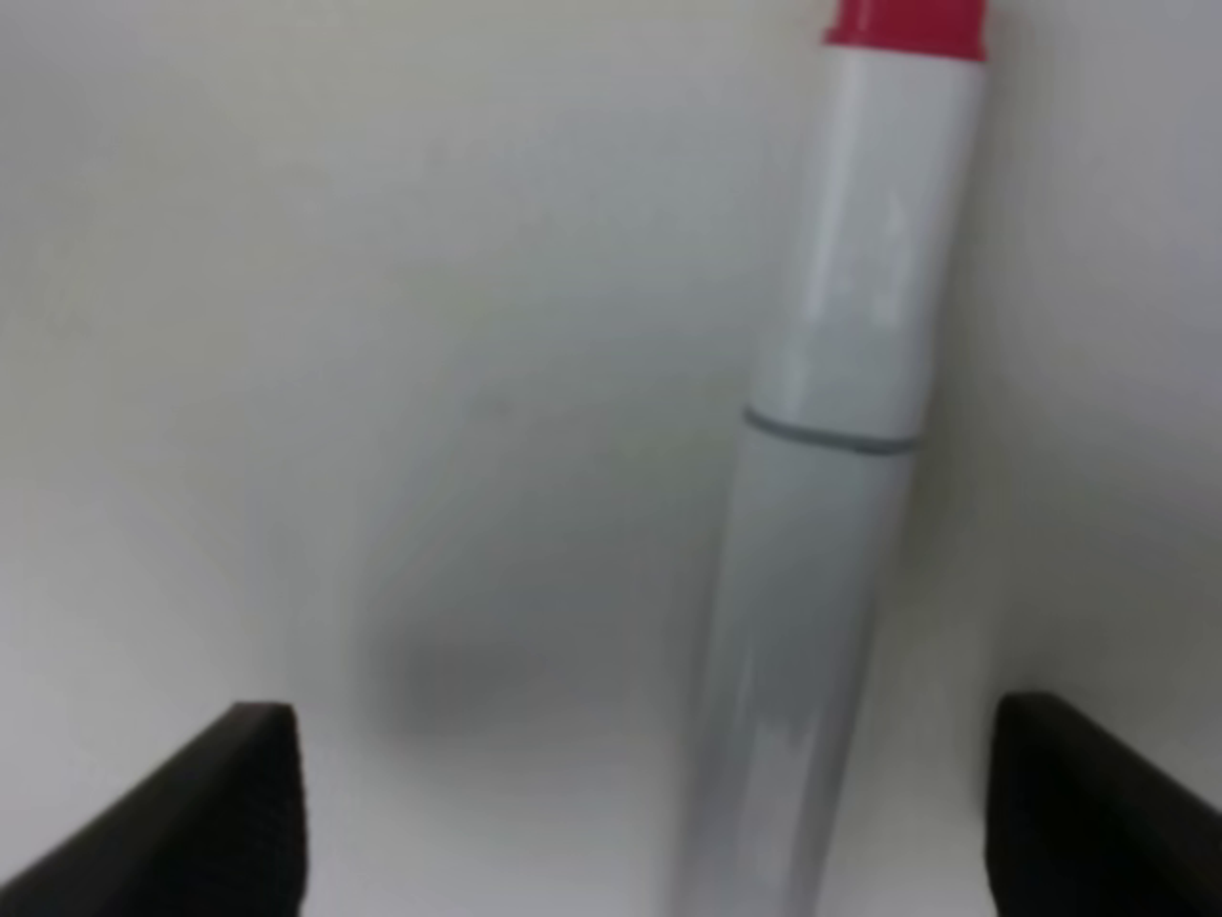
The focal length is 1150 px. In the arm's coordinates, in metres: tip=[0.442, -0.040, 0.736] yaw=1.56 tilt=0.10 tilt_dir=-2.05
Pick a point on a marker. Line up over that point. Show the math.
Marker: pixel (821, 575)
Going straight down, the gripper lands at: (661, 687)
Error right in the image ≈ 0.017 m
Error up in the image ≈ 0.019 m
Image right, in the arm's axes = (cos(yaw), sin(yaw)) = (cos(1.56), sin(1.56)) = (0.011, 1.000)
Image up, in the arm's axes = (-sin(yaw), cos(yaw)) = (-1.000, 0.011)
Move = error right × image right + error up × image up = 0.017 × (0.011, 1.000) + 0.019 × (-1.000, 0.011) = (-0.019, 0.017) m
Goal = tip + move = (0.442, -0.040) + (-0.019, 0.017) = (0.423, -0.023) m
Length of the move = √((-0.019)² + 0.017²) = 0.025 m
Lined up already (within 0.02 m)? 0.025 ≥ 0.02, so no
